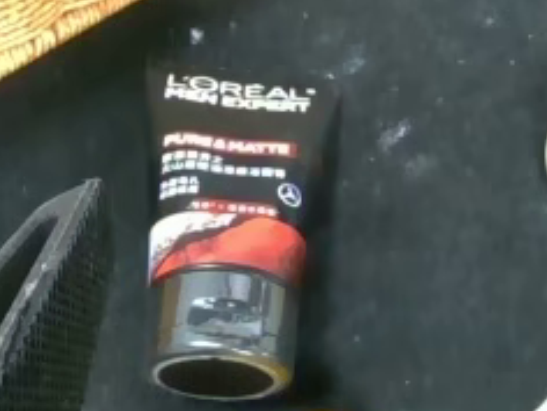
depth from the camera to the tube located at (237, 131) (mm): 273
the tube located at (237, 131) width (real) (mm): 51
